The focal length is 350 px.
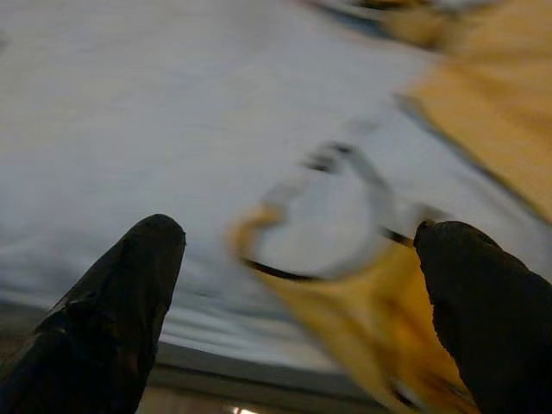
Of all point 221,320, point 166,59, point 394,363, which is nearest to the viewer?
point 394,363

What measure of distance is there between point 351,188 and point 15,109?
12.92 inches

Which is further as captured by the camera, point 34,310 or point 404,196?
point 34,310

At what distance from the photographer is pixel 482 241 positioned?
0.281ft

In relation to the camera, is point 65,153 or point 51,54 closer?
point 65,153

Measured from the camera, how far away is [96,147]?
0.301 metres

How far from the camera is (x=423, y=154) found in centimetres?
23.9

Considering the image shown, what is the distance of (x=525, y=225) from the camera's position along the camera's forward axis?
208mm

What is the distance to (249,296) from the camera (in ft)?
0.780

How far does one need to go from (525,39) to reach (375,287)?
22.8 centimetres

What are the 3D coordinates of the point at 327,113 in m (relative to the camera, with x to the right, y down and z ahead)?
(0.045, -0.077, 0.286)

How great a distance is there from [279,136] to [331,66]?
3.79 inches

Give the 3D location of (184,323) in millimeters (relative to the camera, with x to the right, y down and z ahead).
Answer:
(-67, 88, 265)

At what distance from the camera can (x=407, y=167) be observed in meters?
0.235

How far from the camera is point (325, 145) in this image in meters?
0.267

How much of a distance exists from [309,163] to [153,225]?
18.0 cm

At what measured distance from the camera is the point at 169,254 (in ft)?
0.297

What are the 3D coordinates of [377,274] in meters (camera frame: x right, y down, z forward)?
(0.063, 0.041, 0.210)

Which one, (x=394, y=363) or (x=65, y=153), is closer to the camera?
(x=394, y=363)

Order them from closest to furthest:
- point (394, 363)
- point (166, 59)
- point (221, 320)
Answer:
point (394, 363), point (221, 320), point (166, 59)

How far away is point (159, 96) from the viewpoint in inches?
12.83

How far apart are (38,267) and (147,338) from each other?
10.48 inches

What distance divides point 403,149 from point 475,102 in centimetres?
7.2
